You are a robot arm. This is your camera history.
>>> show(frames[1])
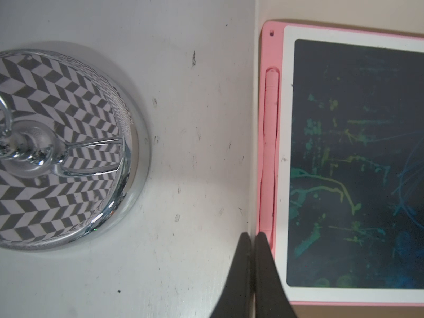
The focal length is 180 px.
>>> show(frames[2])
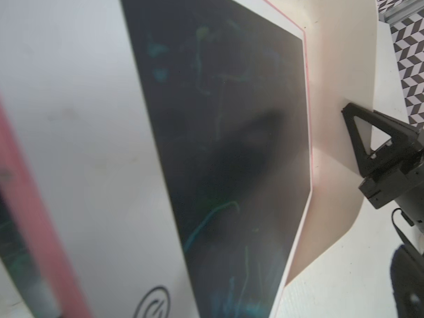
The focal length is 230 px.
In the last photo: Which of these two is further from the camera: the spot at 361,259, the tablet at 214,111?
The spot at 361,259
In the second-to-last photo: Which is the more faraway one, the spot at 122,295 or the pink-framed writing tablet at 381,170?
The spot at 122,295
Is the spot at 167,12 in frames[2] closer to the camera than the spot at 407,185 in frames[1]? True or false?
True
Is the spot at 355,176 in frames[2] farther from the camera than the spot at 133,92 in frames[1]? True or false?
True
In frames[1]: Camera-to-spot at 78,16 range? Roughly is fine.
196 mm
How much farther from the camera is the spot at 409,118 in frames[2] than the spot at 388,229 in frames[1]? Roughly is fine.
494 mm
